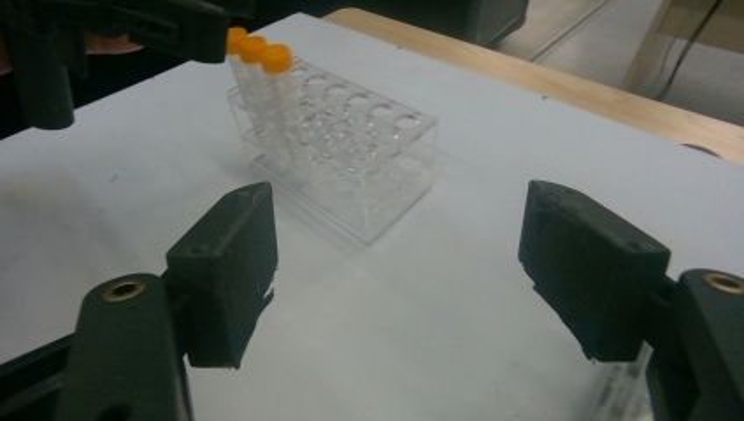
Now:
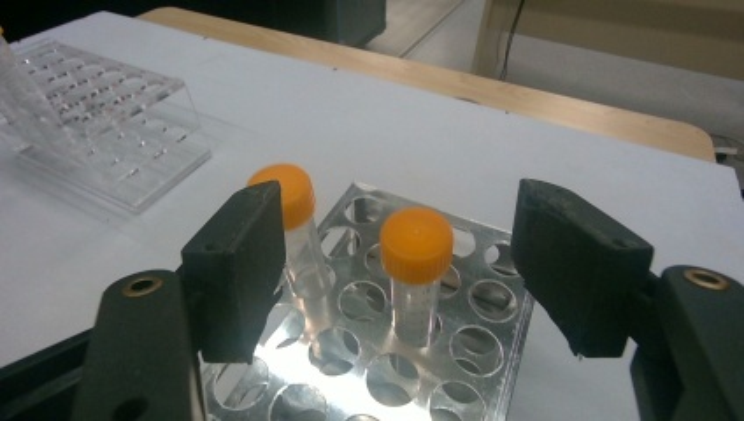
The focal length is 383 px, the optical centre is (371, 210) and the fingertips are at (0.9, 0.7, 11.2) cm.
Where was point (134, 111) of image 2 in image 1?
[396, 152]
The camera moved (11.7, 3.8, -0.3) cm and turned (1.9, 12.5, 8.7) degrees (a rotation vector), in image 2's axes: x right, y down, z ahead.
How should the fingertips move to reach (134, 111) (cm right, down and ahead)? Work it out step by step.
Match in image 1: (396, 152)
Lens distortion: small
Corrected for the turn = (396, 152) rotated by (-1.9, -12.5, -8.7) degrees = (304, 168)
Disparity in x = 304 - 134 = 170 px
Pixels from centre = 304 - 371 = -67 px
Depth = (focal length * move right - pixels from centre * move ahead) / disparity = (383 * 11.7 - (-67) * (-0.3)) / 170 = (4481.1 - 20.1) / 170 = 4461 / 170 = 26.2 cm
Right of the camera: about -16.4 cm
Down from the camera: about -6.8 cm
From the fingertips = (right, down, depth) - fingertips = (-16.4, -6.8, 26.2) - (0.9, 0.7, 11.2) = (-17.3, -7.5, 15.0) cm
Between the fingers? no
